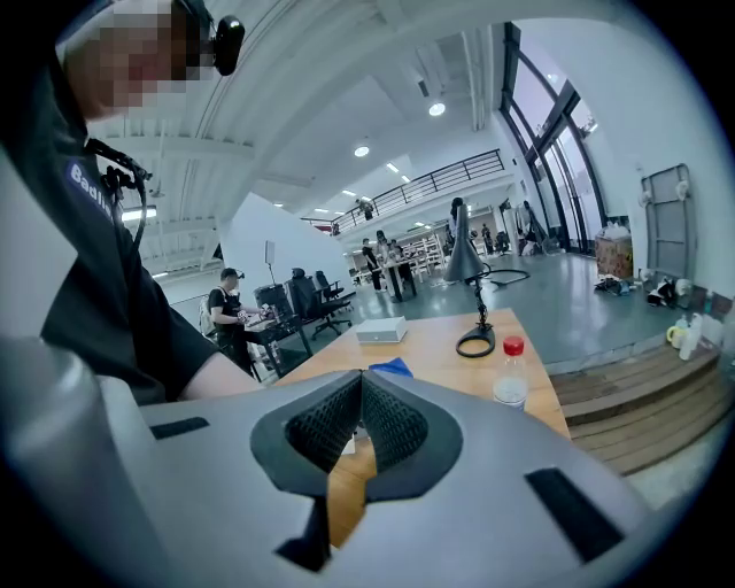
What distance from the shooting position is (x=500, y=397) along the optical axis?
0.226 metres

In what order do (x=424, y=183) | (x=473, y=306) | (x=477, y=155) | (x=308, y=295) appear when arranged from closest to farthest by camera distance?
(x=473, y=306) < (x=308, y=295) < (x=477, y=155) < (x=424, y=183)

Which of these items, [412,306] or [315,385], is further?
[412,306]

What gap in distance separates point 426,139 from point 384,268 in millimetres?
4356

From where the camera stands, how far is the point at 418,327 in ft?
3.005

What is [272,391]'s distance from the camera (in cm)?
7.1

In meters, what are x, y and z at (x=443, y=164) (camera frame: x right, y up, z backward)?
(2.394, 3.816, -4.420)

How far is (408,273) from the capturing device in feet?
11.631

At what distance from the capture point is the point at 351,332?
3.750 feet

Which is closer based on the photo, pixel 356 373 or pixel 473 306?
pixel 356 373

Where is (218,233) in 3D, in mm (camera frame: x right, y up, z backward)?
(-2584, 970, -2444)

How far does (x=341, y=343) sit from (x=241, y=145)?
7.616 feet

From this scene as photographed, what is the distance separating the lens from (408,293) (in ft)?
11.921

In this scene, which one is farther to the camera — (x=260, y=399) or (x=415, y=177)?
(x=415, y=177)

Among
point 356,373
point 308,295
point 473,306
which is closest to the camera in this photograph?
point 356,373

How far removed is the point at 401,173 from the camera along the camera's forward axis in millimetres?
5147

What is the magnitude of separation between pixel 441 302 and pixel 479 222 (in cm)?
435.5

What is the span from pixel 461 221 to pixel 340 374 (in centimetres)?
67.3

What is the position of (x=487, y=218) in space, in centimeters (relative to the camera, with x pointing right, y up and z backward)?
(401.6, 231.8, -484.0)

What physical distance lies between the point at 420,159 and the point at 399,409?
6.390 metres

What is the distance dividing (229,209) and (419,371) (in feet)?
10.777

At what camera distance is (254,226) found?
3003 mm

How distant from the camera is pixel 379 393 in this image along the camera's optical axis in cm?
8.3
